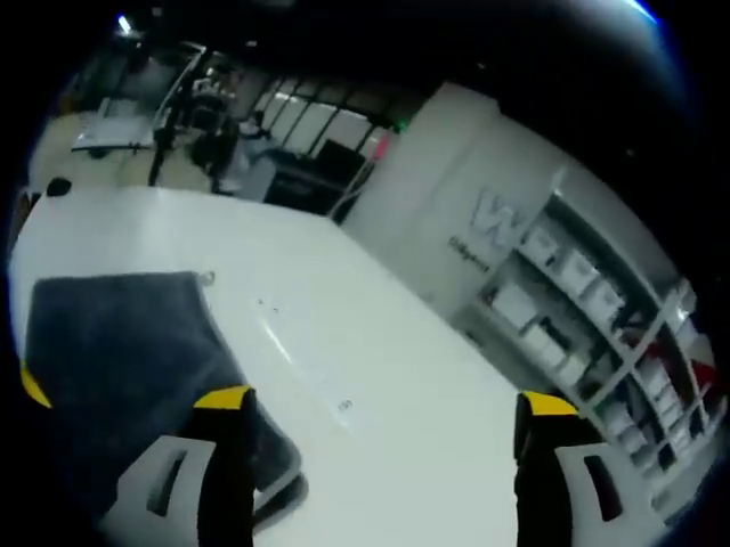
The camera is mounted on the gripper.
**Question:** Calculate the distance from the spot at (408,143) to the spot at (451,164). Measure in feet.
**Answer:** 1.8

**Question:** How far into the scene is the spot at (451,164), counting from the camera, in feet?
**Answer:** 7.5

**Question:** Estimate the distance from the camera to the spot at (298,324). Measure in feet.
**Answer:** 1.3

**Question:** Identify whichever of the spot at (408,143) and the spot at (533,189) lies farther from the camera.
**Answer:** spot at (408,143)

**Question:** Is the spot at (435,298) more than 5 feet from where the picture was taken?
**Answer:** Yes.

